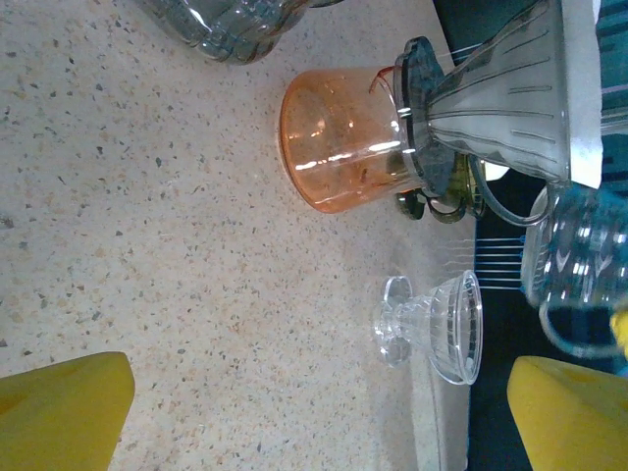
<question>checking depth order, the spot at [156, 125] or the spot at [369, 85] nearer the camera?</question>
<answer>the spot at [156, 125]</answer>
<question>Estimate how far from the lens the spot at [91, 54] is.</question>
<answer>15.7 cm</answer>
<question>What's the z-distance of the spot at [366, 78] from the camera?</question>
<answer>22.0 cm</answer>
